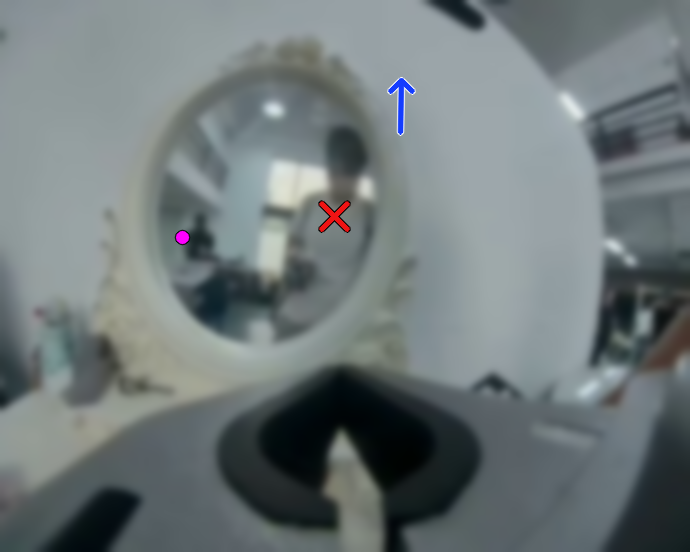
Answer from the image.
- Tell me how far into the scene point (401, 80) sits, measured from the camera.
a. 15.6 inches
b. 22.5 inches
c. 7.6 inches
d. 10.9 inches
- a
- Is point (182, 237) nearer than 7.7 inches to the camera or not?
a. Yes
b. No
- b
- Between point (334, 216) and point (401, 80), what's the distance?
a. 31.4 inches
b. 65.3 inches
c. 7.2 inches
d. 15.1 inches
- d
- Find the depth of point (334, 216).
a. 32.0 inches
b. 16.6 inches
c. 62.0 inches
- b
